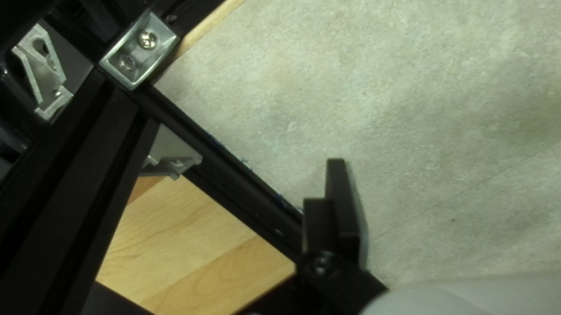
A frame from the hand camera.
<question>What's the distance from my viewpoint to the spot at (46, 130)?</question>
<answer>About 18.4 centimeters</answer>
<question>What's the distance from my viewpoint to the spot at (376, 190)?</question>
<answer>About 29.3 centimeters</answer>
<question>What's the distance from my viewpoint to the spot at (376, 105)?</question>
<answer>About 25.6 centimeters</answer>
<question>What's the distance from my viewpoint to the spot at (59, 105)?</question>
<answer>About 20.4 centimeters</answer>
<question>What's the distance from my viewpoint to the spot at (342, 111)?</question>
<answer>About 25.9 centimeters</answer>
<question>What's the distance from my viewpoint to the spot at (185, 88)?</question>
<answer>About 25.1 centimeters</answer>
